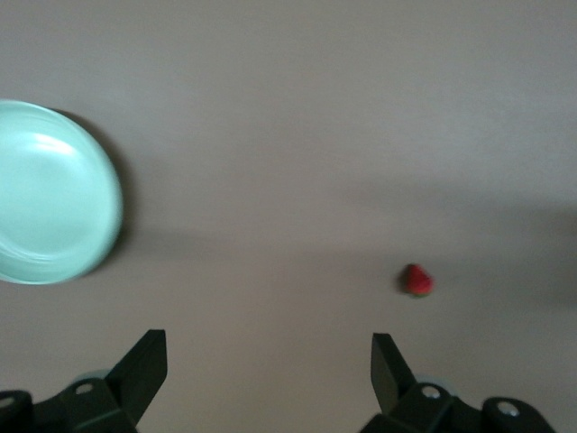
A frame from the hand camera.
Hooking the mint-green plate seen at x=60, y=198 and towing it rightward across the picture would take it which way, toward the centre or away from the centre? toward the centre
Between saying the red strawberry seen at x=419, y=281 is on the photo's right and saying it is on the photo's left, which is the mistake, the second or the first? the second
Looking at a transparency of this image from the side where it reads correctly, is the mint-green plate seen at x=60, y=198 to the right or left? left
